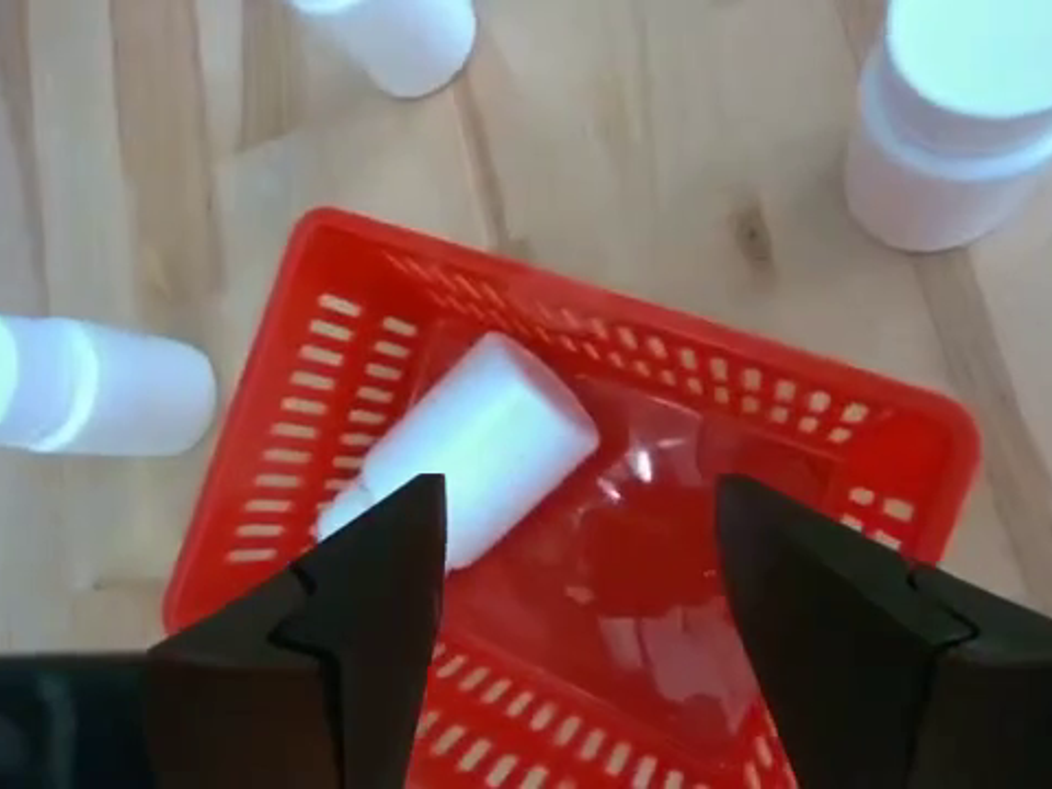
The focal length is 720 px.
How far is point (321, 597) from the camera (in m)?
0.07
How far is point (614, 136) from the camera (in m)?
0.21
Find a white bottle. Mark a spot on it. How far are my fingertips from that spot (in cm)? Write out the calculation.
Where the fingertips would meet: at (598, 510), depth ≈ 10.9 cm
White bottle: at (42, 384), depth ≈ 18.9 cm
Forward = object depth − fingertip depth = 18.9 − 10.9 = 8.0 cm
Right of the fingertips ≈ -14.1 cm
Down from the fingertips ≈ -2.0 cm
Straight-line distance = √(forward² + right² + down²) = √(8.0² + (-14.1)² + (-2.0)²) = 16.3 cm
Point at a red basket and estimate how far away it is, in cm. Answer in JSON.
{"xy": [544, 715], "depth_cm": 18.3}
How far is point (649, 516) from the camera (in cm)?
19.2
